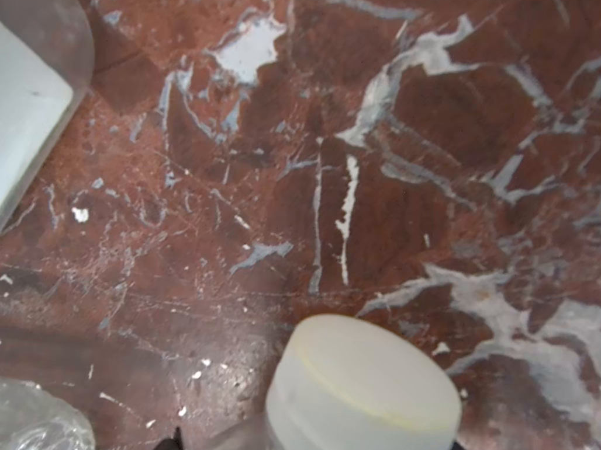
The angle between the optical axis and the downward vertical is 15 deg.
